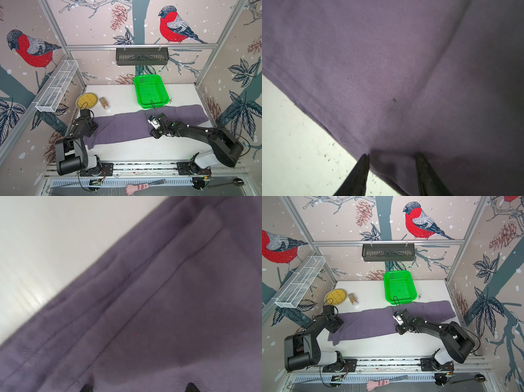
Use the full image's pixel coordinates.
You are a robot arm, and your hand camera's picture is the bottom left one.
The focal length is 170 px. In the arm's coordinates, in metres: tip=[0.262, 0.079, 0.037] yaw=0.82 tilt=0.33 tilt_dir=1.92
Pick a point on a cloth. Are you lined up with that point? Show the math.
Cloth: pixel (211, 303)
Going straight down, the gripper lands at: (135, 375)
Gap right in the picture ≈ 0.050 m
Gap up in the picture ≈ 0.042 m
Picture right, in the arm's axes = (cos(yaw), sin(yaw)) = (cos(0.82), sin(0.82)) = (0.682, 0.731)
Picture up, in the arm's axes = (-sin(yaw), cos(yaw)) = (-0.731, 0.682)
Move = gap right × picture right + gap up × picture up = 0.050 × (0.682, 0.731) + 0.042 × (-0.731, 0.682) = (0.003, 0.065) m
Goal = tip + move = (0.262, 0.079) + (0.003, 0.065) = (0.265, 0.144) m
Distance to move = √(0.003² + 0.065²) = 0.065 m
Lined up (within 0.02 m)? 0.065 ≥ 0.02, so no
